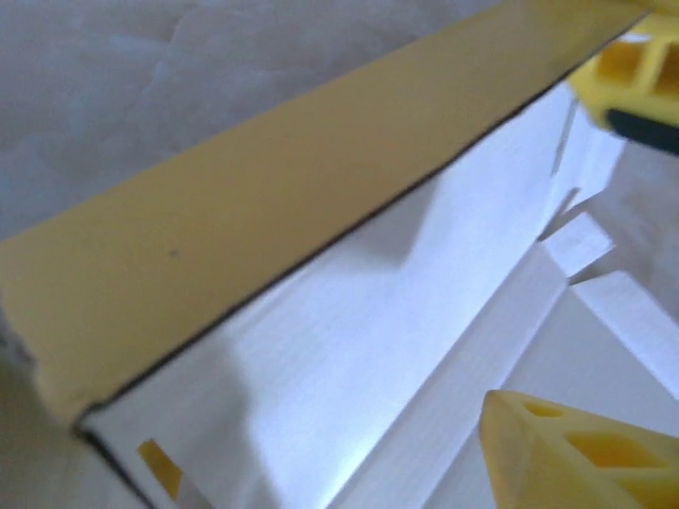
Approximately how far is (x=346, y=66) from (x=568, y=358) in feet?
0.633

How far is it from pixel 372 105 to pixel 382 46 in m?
0.209

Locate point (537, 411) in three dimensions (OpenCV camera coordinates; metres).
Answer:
(0.040, 0.030, 0.080)

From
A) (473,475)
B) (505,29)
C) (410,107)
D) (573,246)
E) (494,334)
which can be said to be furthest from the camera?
(573,246)

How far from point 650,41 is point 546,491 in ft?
0.293

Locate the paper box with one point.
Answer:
(403, 318)

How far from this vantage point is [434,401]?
0.176m

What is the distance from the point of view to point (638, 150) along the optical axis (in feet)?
0.916

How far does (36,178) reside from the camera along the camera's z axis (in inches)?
6.54

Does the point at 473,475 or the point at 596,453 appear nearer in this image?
the point at 596,453

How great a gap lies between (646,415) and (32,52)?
338 millimetres

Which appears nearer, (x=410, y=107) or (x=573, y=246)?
(x=410, y=107)

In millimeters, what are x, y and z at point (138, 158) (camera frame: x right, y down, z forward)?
(-85, -43, 181)

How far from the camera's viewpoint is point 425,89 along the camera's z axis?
0.067 metres

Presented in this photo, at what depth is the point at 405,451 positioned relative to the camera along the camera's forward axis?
0.543 ft

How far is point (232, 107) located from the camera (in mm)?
203

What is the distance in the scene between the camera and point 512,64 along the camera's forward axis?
72mm

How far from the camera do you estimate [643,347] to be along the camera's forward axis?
0.221 m
